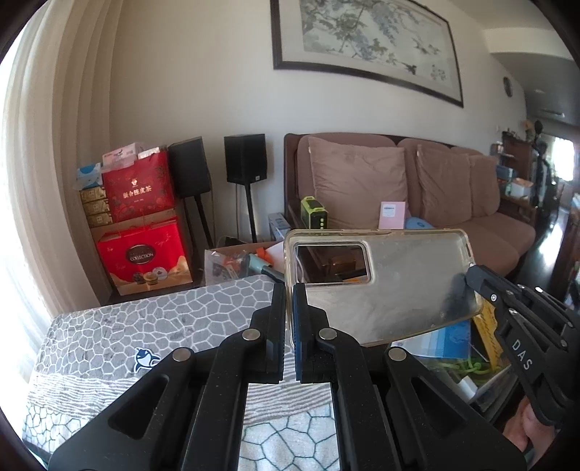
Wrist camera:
Point (100, 217) and the grey patterned cloth at (152, 325): which is further from the camera? Answer in a sentence. Point (100, 217) is farther.
How far back from the lens is point (111, 184)? Answer in a sentence. The camera is 624 mm from point (111, 184).
Which of point (375, 234) or point (375, 140) is the shorter distance from the camera? Tell me briefly. Point (375, 234).
